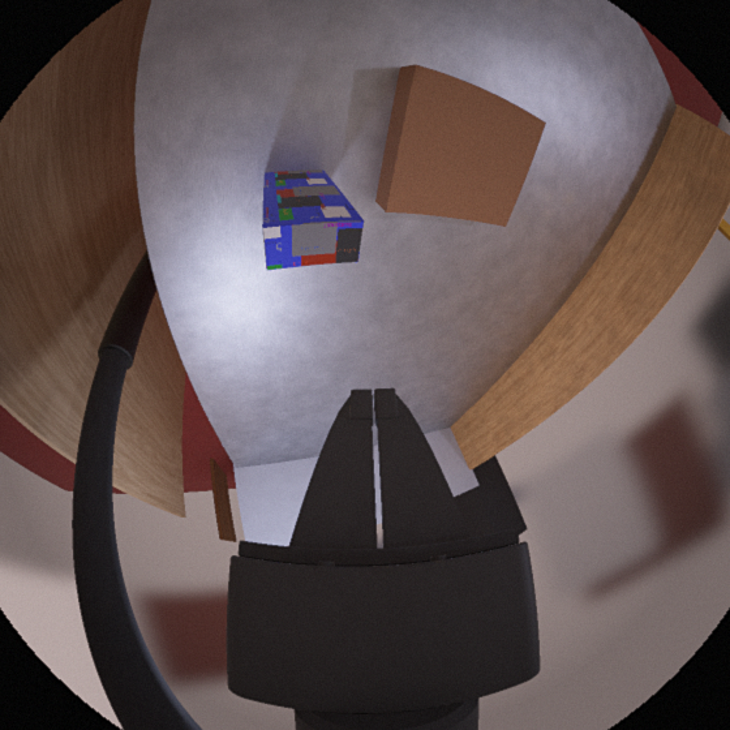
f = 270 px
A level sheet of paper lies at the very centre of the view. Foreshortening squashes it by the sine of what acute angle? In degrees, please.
33
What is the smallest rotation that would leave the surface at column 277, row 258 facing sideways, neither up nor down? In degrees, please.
90
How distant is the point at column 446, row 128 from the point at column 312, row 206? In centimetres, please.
23.8
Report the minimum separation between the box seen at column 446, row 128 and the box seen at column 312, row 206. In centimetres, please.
8.6
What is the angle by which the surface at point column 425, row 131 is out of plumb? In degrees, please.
90
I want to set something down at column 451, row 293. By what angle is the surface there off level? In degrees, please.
0
